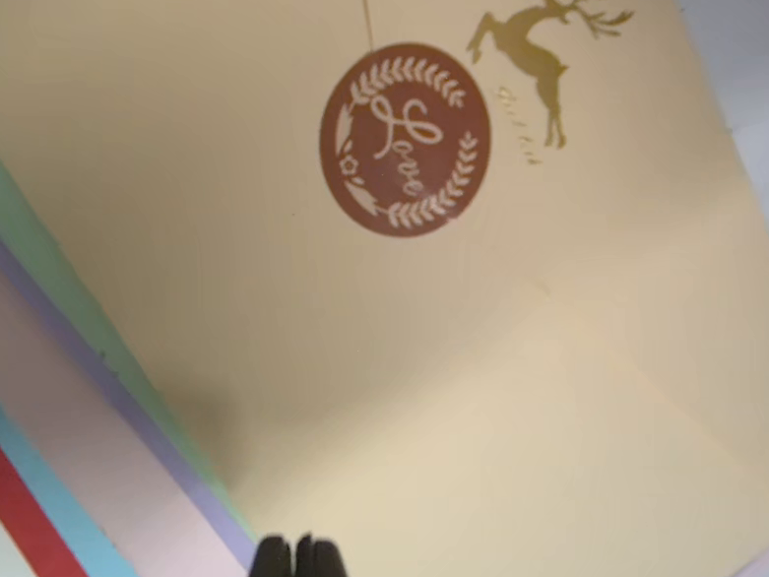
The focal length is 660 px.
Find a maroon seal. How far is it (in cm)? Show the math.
Location: (405, 117)
Edges: (320, 139), (489, 139)
Apparent size = 489 - 320 = 169 px
True size ≈ 3.2 cm
Depth = focal length × true size / apparent size = 660 × 3.2 / 169 = 12.5 cm
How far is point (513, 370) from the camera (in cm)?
13.3
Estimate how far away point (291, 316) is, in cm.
12.6
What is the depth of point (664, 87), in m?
0.125
